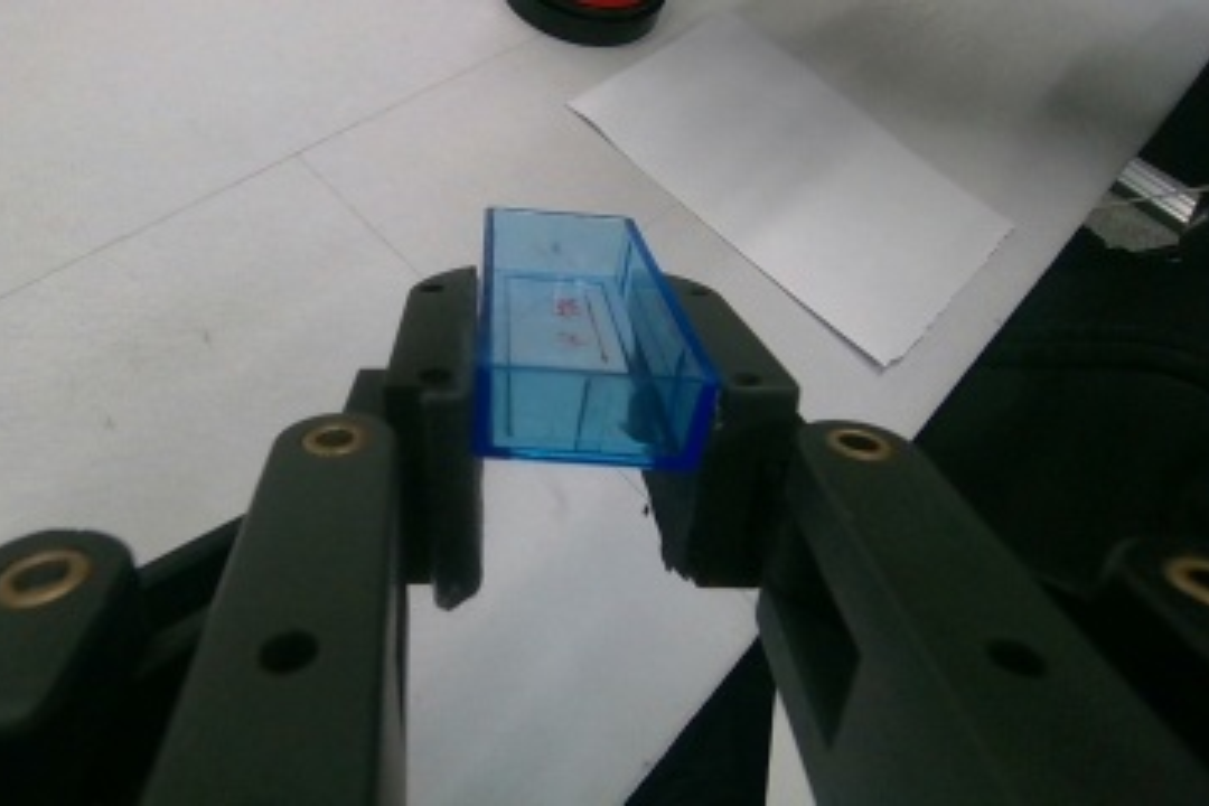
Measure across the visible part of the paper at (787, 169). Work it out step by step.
Physical size: about 14.5 cm
Opposite edges: (649, 59), (949, 297)
Apparent size = sqrt((949 - 649)^2 + (297 - 59)^2) = 383 px
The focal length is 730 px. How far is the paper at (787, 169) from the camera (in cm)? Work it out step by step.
Distance from the camera = focal length * physical size / apparent size = 730 * 14.5 / 383 = 27.6 cm
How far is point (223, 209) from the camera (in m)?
0.220
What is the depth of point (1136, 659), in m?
0.064
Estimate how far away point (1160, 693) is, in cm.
6.2
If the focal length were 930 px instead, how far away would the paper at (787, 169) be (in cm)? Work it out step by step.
Distance from the camera = focal length * physical size / apparent size = 930 * 14.5 / 383 = 35.2 cm
